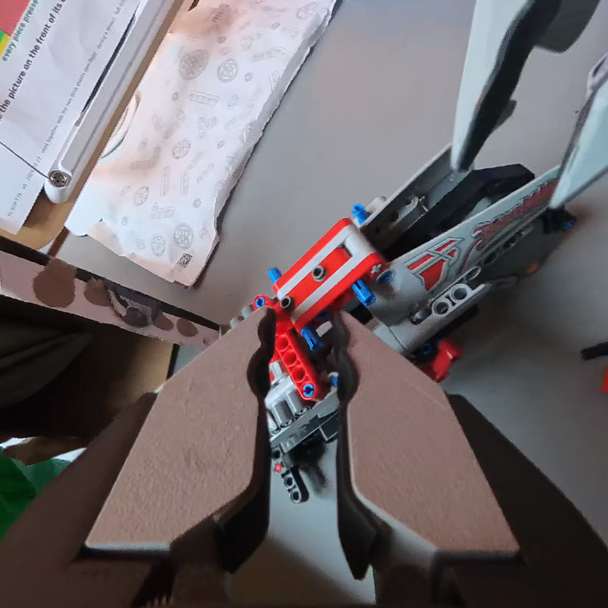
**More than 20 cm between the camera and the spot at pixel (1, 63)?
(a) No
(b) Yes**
b

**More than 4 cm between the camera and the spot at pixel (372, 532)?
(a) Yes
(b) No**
a

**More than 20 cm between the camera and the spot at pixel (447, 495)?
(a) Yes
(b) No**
b

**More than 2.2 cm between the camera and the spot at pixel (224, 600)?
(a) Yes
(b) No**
a

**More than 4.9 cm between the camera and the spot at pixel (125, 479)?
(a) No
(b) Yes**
b

